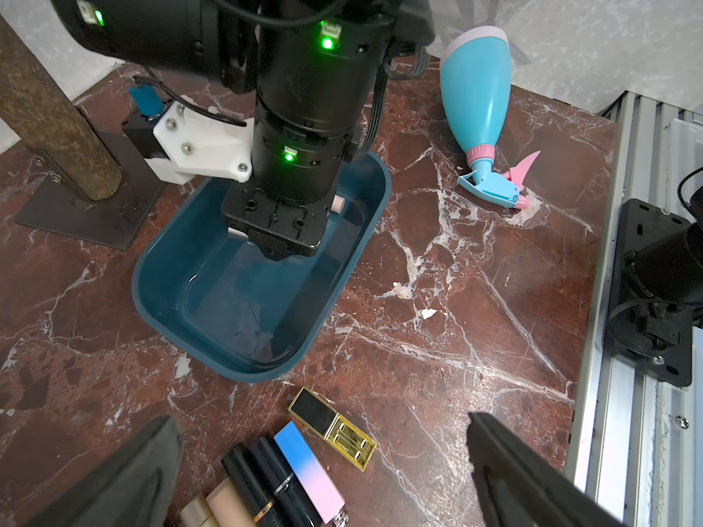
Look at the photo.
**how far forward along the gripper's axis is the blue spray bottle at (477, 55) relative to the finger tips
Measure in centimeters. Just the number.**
36.6

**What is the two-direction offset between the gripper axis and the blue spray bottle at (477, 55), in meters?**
right: 0.191 and up: 0.135

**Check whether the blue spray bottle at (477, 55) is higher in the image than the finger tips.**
yes

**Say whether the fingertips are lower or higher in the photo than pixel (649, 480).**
higher

